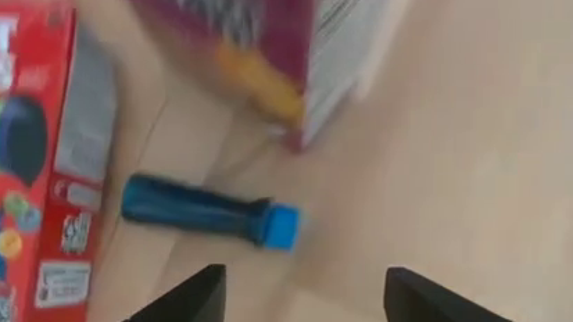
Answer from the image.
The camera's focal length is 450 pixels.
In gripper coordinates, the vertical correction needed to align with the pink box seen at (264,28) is 57 millimetres up.
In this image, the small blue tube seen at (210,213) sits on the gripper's left.
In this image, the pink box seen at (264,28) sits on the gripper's left.
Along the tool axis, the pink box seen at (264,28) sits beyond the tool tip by 16 millimetres.
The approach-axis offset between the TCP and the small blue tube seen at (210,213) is 65 millimetres.
